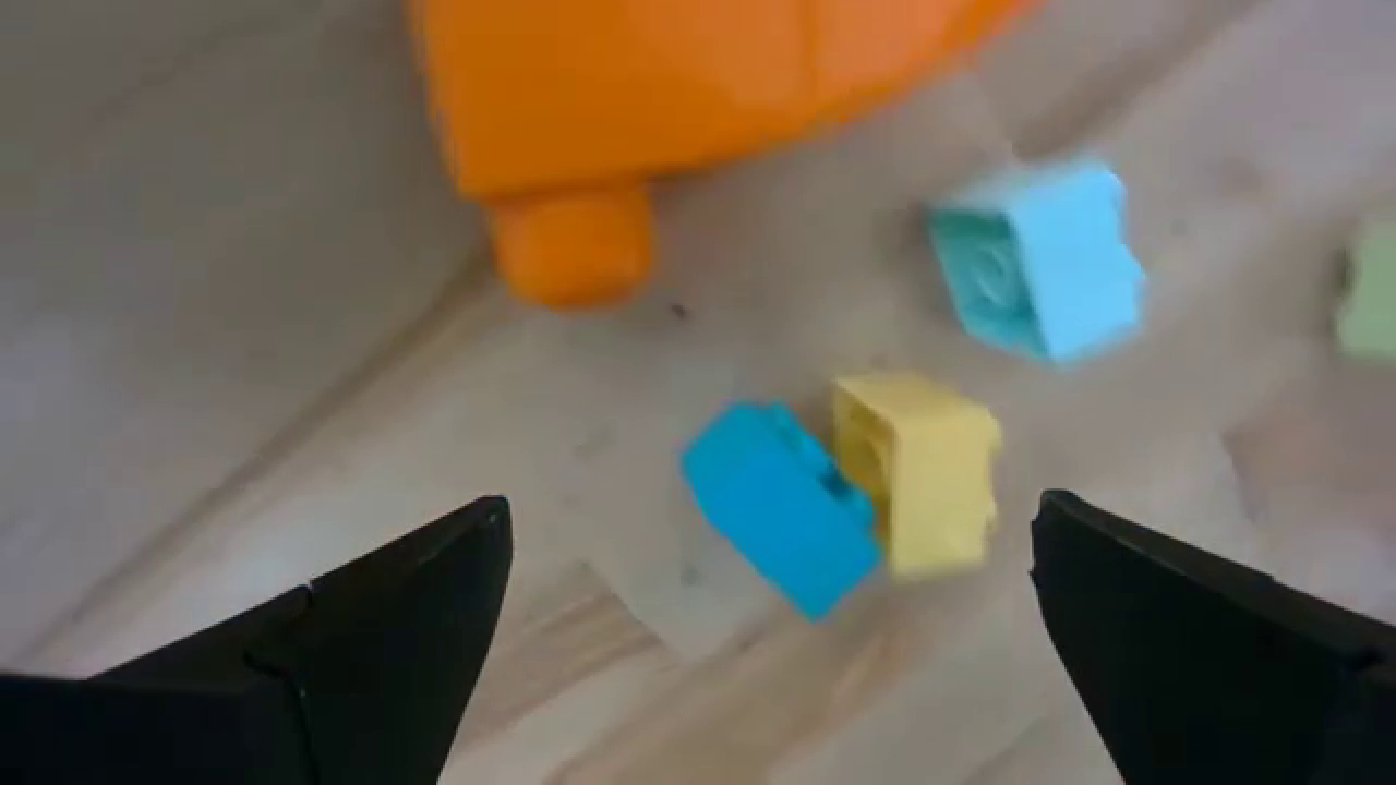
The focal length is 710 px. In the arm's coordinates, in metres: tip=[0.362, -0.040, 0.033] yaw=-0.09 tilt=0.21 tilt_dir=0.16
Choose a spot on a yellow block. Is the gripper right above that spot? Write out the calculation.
Yellow block: at (917, 472)
Going straight down, the gripper lands at: (742, 478)
Error right in the picture ≈ 0.032 m
Error up in the picture ≈ -0.001 m
Picture right, in the arm's axes = (cos(yaw), sin(yaw)) = (cos(-0.09), sin(-0.09)) = (0.996, -0.090)
Picture up, in the arm's axes = (-sin(yaw), cos(yaw)) = (0.090, 0.996)
Move = error right × picture right + error up × picture up = 0.032 × (0.996, -0.090) + (-0.001) × (0.090, 0.996) = (0.032, -0.004) m
Target = tip + move = (0.362, -0.040) + (0.032, -0.004) = (0.394, -0.044) m
Length of the move = √(0.032² + (-0.004)²) = 0.032 m
Lined up (within 0.02 m)? 0.032 ≥ 0.02, so no
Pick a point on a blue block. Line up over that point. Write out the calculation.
Blue block: at (779, 506)
Going straight down, the gripper lands at: (742, 478)
Error right in the picture ≈ 0.007 m
Error up in the picture ≈ -0.005 m
Picture right, in the arm's axes = (cos(yaw), sin(yaw)) = (cos(-0.09), sin(-0.09)) = (0.996, -0.090)
Picture up, in the arm's axes = (-sin(yaw), cos(yaw)) = (0.090, 0.996)
Move = error right × picture right + error up × picture up = 0.007 × (0.996, -0.090) + (-0.005) × (0.090, 0.996) = (0.007, -0.006) m
Target = tip + move = (0.362, -0.040) + (0.007, -0.006) = (0.369, -0.046) m
Length of the move = √(0.007² + (-0.006)²) = 0.009 m
Already lined up (within 0.02 m)? 0.009 < 0.02, so yes
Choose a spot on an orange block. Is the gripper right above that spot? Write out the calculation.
Orange block: at (653, 88)
Going straight down, the gripper lands at: (742, 478)
Error right in the picture ≈ -0.015 m
Error up in the picture ≈ 0.063 m
Picture right, in the arm's axes = (cos(yaw), sin(yaw)) = (cos(-0.09), sin(-0.09)) = (0.996, -0.090)
Picture up, in the arm's axes = (-sin(yaw), cos(yaw)) = (0.090, 0.996)
Move = error right × picture right + error up × picture up = -0.015 × (0.996, -0.090) + 0.063 × (0.090, 0.996) = (-0.009, 0.064) m
Target = tip + move = (0.362, -0.040) + (-0.009, 0.064) = (0.353, 0.024) m
Length of the move = √((-0.009)² + 0.064²) = 0.065 m
Lined up (within 0.02 m)? 0.065 ≥ 0.02, so no
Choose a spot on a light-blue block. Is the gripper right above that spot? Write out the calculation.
Light-blue block: at (1037, 258)
Going straight down, the gripper lands at: (742, 478)
Error right in the picture ≈ 0.052 m
Error up in the picture ≈ 0.038 m
Picture right, in the arm's axes = (cos(yaw), sin(yaw)) = (cos(-0.09), sin(-0.09)) = (0.996, -0.090)
Picture up, in the arm's axes = (-sin(yaw), cos(yaw)) = (0.090, 0.996)
Move = error right × picture right + error up × picture up = 0.052 × (0.996, -0.090) + 0.038 × (0.090, 0.996) = (0.055, 0.033) m
Target = tip + move = (0.362, -0.040) + (0.055, 0.033) = (0.417, -0.007) m
Length of the move = √(0.055² + 0.033²) = 0.064 m
Lined up (within 0.02 m)? 0.064 ≥ 0.02, so no
